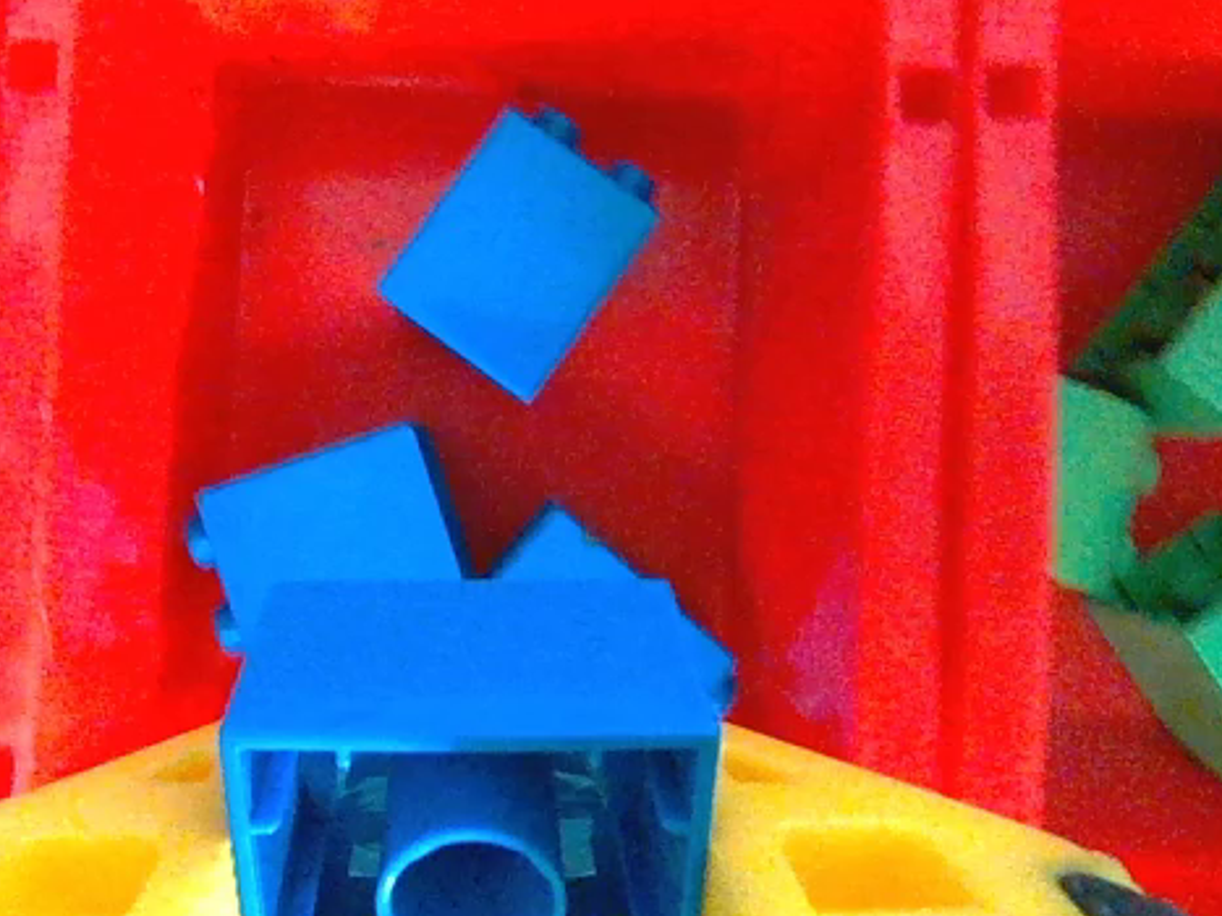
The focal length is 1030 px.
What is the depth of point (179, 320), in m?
0.172
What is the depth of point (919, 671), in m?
0.122
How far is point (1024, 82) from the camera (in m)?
0.123
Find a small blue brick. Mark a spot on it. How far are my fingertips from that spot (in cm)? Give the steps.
Where the fingertips would meet: at (467, 769), depth ≈ 9.3 cm
Small blue brick: at (532, 236), depth ≈ 17.0 cm
Forward = object depth − fingertip depth = 17.0 − 9.3 = 7.7 cm
Right of the fingertips ≈ 1.1 cm
Down from the fingertips ≈ -5.9 cm
Distance = √(forward² + right² + down²) = √(7.7² + 1.1² + (-5.9)²) = 9.8 cm
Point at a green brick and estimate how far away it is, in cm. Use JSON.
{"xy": [1202, 349], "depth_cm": 16.3}
